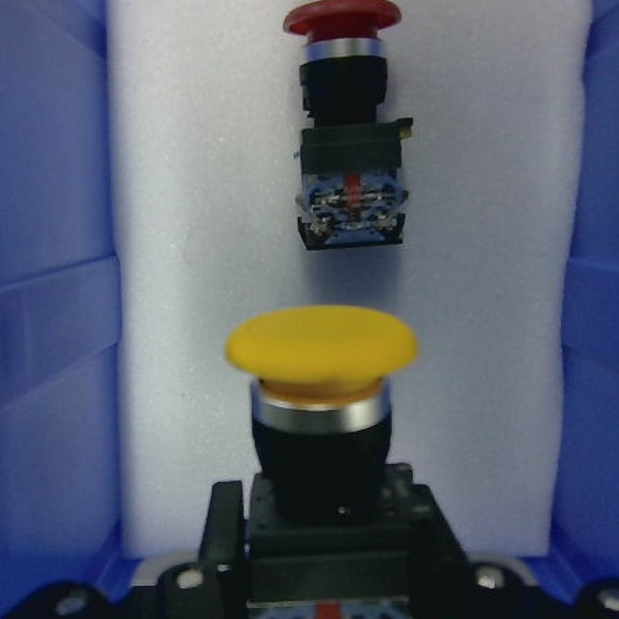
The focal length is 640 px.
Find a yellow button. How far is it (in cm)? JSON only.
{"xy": [334, 349], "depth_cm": 14.0}
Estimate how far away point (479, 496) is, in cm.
25.1
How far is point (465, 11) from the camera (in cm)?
22.9
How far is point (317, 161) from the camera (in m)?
0.208
